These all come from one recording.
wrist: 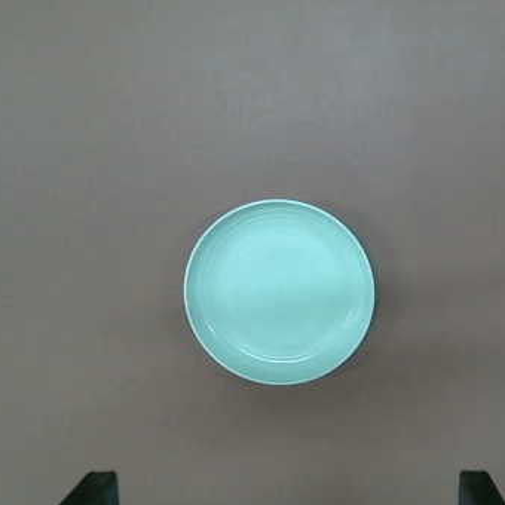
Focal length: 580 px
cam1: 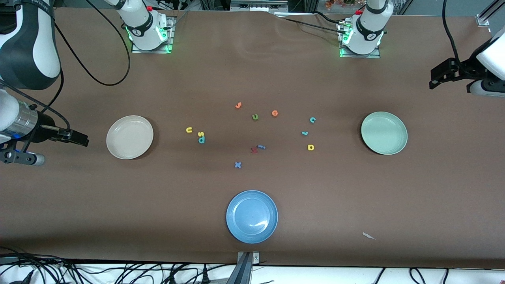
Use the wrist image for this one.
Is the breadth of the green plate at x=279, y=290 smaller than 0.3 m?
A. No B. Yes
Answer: B
